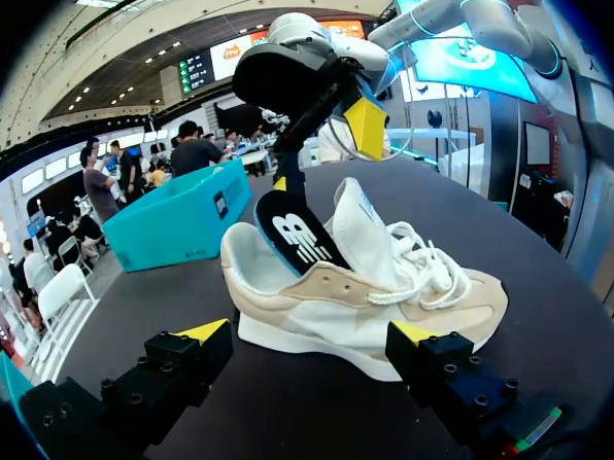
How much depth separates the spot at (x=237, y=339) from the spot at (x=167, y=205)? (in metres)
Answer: About 0.116 metres
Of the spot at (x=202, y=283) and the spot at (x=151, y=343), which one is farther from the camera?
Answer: The spot at (x=202, y=283)
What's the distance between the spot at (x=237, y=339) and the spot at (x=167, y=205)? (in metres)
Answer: About 0.271 metres
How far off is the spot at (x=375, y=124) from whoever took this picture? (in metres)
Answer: About 0.131 metres
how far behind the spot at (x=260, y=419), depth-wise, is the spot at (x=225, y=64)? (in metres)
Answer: About 4.955 metres
